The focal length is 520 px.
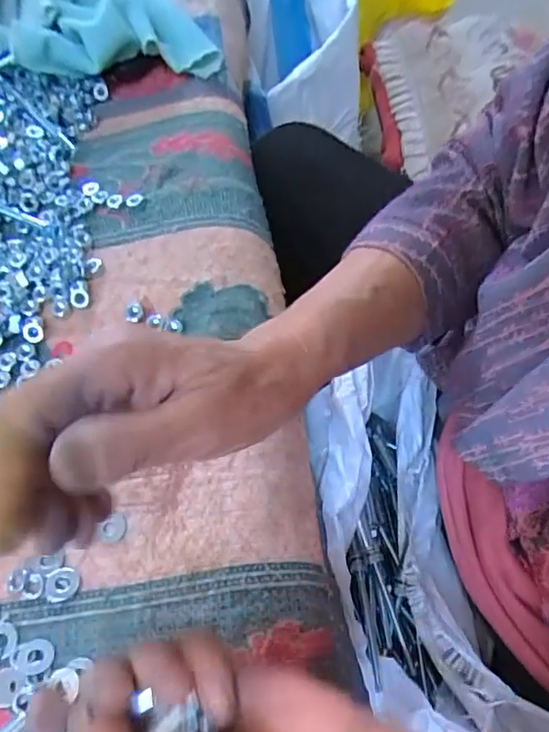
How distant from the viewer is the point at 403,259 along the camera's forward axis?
0.30 metres

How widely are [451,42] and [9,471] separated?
104.4cm

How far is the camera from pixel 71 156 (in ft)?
1.58

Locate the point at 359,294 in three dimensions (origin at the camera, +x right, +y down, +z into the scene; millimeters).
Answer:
(44, -33, 278)

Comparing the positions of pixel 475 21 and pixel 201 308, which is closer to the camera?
pixel 201 308

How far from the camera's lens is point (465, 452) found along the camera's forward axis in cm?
28.2

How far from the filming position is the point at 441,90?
3.004 ft

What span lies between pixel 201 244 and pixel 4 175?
0.17 metres

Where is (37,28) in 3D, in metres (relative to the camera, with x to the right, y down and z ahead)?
(-0.197, -0.272, 0.499)

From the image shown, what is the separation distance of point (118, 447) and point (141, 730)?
0.11 metres

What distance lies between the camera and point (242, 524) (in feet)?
0.97

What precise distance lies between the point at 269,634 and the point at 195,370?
6.15 inches

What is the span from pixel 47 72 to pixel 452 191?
15.38 inches

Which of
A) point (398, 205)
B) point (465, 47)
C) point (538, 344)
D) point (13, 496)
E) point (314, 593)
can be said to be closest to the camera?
point (13, 496)

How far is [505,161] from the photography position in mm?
298

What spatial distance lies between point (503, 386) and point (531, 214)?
89mm

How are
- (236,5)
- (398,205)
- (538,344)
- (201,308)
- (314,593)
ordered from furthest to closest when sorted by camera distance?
(236,5)
(201,308)
(398,205)
(314,593)
(538,344)

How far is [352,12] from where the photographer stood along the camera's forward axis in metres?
0.77

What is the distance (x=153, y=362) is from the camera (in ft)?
0.64

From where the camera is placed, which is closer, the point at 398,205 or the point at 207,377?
the point at 207,377

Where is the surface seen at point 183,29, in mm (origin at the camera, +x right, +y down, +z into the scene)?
(-82, -293, 539)

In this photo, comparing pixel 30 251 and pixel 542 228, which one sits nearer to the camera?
pixel 542 228

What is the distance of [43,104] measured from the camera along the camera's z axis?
50.3 cm
